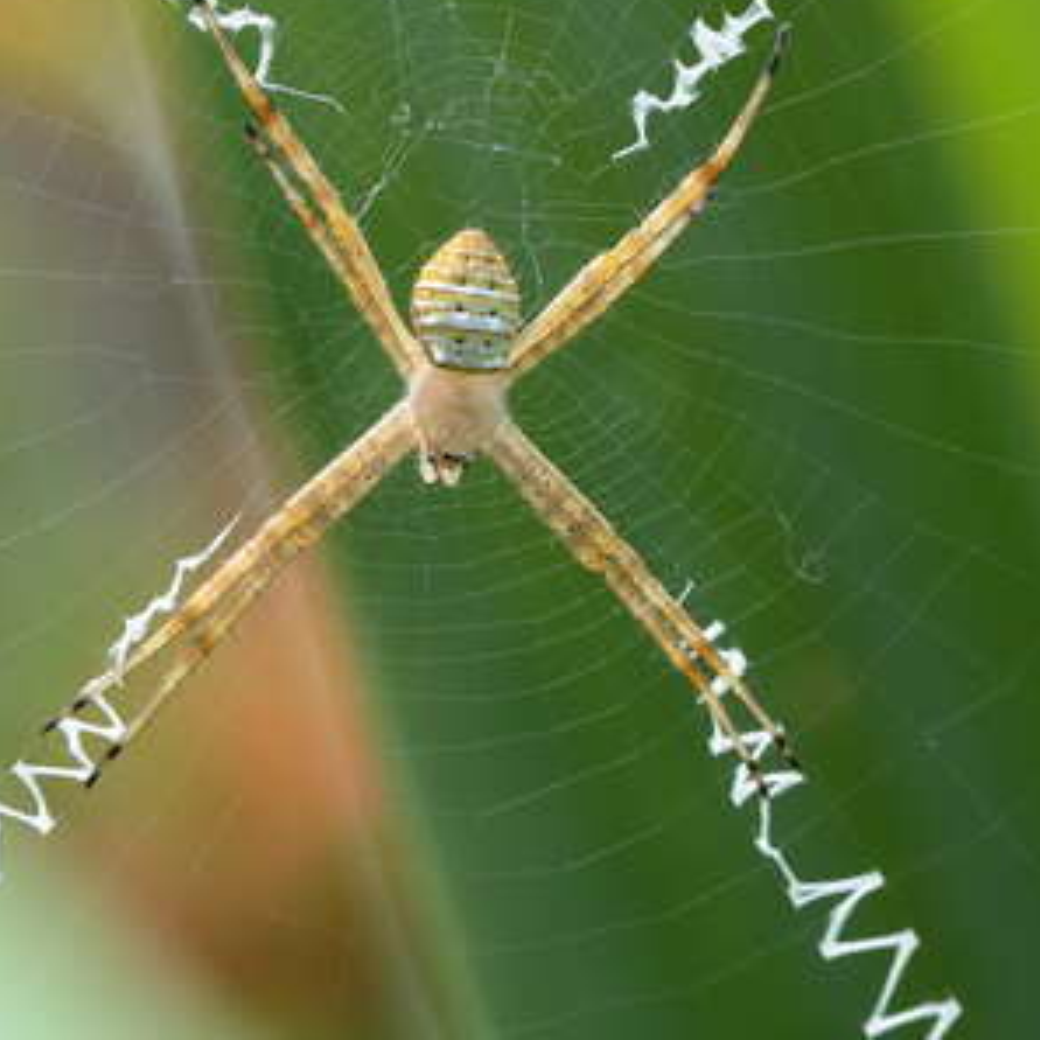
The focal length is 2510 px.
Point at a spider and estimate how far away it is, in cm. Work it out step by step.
Pixel: (446, 411)
Opposite edges: (89, 782), (467, 236)
Size in the image = √((467 − 89)² + (782 − 236)²) = 664 px
Physical size ≈ 2.7 cm
Depth = focal length × physical size ÷ size in the image = 2510 × 2.7 ÷ 664 = 10.2 cm
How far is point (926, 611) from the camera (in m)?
0.081
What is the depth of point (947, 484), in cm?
8.0
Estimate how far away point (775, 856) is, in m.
0.080
